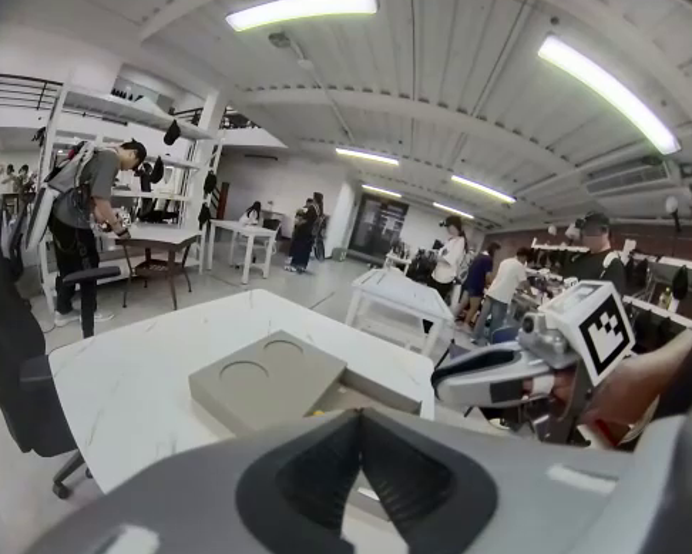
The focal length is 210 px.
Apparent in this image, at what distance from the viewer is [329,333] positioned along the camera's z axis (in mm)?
638

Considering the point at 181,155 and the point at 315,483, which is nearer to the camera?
the point at 315,483

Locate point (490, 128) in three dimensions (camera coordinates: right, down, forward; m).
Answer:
(1.769, -1.921, 2.160)

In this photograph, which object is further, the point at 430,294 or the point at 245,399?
the point at 430,294

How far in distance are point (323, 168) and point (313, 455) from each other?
5.571 meters

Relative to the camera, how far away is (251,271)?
3.409 m

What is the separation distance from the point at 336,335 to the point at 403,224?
15.886 feet

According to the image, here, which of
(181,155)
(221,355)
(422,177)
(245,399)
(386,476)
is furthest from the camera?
(422,177)

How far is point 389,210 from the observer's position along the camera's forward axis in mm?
4977

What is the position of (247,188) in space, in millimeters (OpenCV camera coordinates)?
(-2565, -2356, 5262)

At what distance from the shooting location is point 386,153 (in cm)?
442.9

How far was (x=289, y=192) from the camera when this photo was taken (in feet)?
16.912

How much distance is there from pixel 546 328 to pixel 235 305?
729 millimetres

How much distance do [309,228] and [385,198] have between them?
2.099m

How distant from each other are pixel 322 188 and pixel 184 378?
5.248 meters

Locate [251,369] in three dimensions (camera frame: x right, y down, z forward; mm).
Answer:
(-166, 157, 333)

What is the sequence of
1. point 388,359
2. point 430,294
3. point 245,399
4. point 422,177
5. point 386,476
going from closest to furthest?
point 386,476, point 245,399, point 388,359, point 430,294, point 422,177

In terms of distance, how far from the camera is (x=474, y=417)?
1.349m

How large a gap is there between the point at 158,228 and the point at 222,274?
110.5cm

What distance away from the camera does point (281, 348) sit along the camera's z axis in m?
0.421

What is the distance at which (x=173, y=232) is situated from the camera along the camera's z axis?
1905 millimetres

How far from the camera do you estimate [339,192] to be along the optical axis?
4.945 meters

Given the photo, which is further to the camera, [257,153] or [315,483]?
[257,153]
